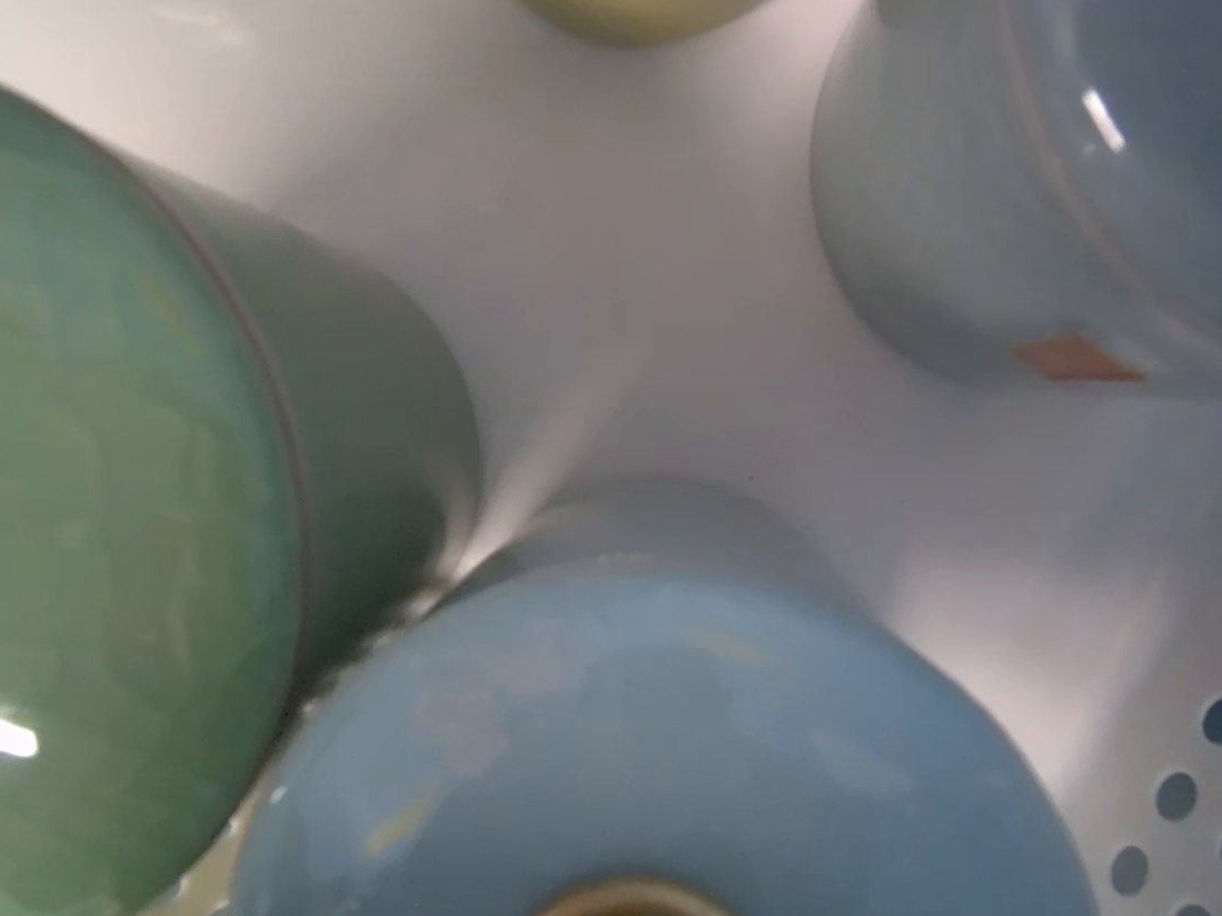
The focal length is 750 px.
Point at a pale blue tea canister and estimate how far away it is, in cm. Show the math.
Position in the image: (555, 838)
Endpoints: (245, 844), (1071, 844)
Size in pixels = 1071 − 245 = 826 px
Physical size ≈ 6.8 cm
Depth = focal length × physical size / size in pixels = 750 × 6.8 / 826 = 6.2 cm
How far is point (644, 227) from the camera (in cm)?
14.0
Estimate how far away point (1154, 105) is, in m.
0.06
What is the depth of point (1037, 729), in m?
0.15
